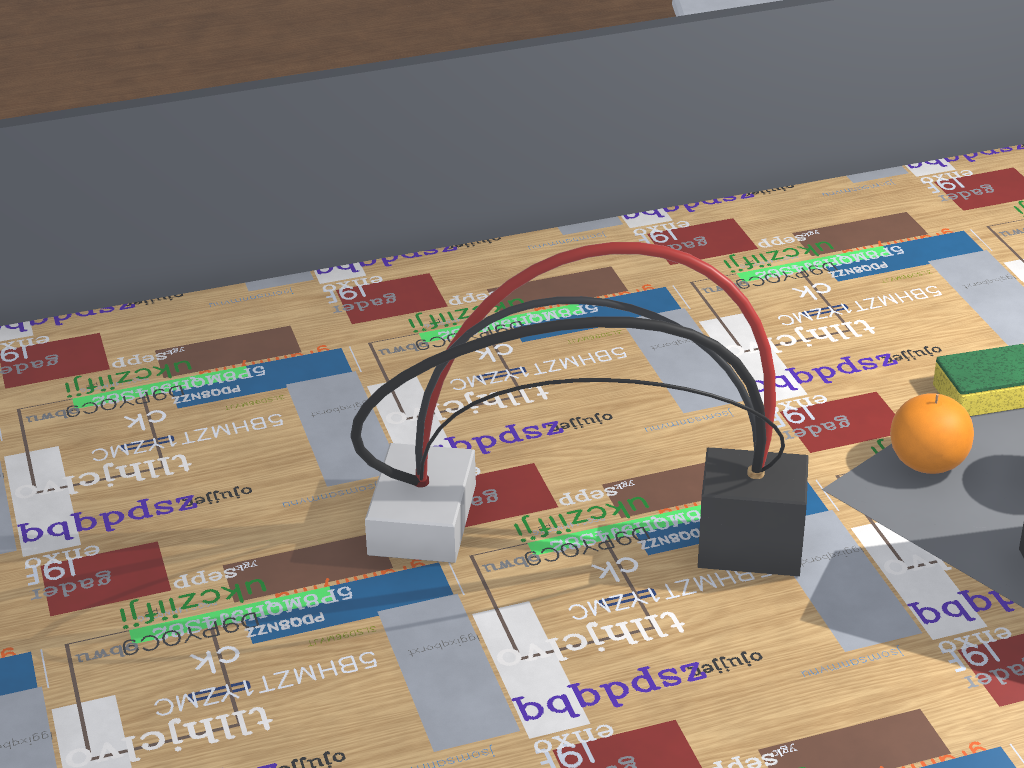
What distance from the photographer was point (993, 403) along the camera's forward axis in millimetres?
2034

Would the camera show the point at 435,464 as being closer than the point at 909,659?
No

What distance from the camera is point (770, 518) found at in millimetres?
1800

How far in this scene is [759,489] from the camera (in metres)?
1.801

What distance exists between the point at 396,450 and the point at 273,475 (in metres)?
0.137

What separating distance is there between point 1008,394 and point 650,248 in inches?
19.94

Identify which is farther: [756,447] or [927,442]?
[927,442]

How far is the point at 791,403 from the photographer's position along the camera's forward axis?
6.766ft

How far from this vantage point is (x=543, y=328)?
5.492 feet

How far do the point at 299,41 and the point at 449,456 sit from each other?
246.8cm

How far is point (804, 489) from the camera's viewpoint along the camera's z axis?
180.1cm

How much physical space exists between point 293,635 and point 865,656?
513 millimetres

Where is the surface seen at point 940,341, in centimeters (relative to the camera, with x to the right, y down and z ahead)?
(46.9, -4.7, 215.3)

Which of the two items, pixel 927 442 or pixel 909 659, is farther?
pixel 927 442

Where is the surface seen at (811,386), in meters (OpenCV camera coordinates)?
(0.318, 0.003, 2.087)

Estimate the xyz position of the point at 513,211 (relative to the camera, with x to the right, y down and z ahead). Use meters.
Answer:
(0.002, -0.205, 2.331)

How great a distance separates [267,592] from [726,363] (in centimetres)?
47.5

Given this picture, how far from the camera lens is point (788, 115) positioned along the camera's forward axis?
7.804 ft

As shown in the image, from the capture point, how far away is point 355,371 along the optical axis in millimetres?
2120

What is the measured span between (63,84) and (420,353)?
216.7cm

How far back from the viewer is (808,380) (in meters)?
2.096
